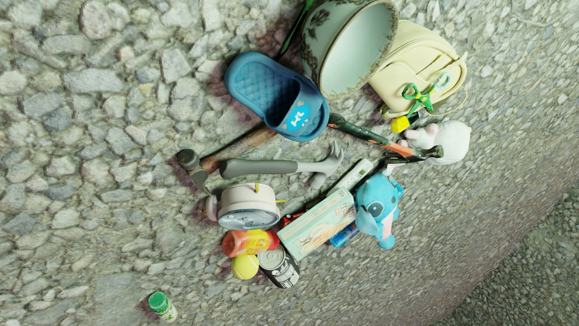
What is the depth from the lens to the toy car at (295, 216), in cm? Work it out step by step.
Edges: (280, 228), (308, 209)
Actual size parallel to the image plane ≈ 8.2 cm
Size in pixels = √((308 - 280)² + (228 - 209)²) = 34 px
Focal length ≈ 420 px
Depth = focal length · actual size / size in pixels = 420 · 8.2 / 34 = 101.3 cm
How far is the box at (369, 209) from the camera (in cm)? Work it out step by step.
Edges: (388, 164), (387, 249)
Actual size parallel to the image plane ≈ 23.0 cm
Size in pixels = √((388 - 387)² + (249 - 164)²) = 85 px
Depth = focal length · actual size / size in pixels = 420 · 23.0 / 85 = 113.6 cm
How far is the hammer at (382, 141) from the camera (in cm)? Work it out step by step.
Edges: (328, 120), (442, 156)
Actual size parallel to the image plane ≈ 25.8 cm
Size in pixels = √((442 - 328)² + (156 - 120)²) = 120 px
Depth = focal length · actual size / size in pixels = 420 · 25.8 / 120 = 90.3 cm
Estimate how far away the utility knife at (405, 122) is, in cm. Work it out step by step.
Edges: (391, 128), (419, 116)
Actual size parallel to the image plane ≈ 6.7 cm
Size in pixels = √((419 - 391)² + (128 - 116)²) = 30 px
Depth = focal length · actual size / size in pixels = 420 · 6.7 / 30 = 93.8 cm
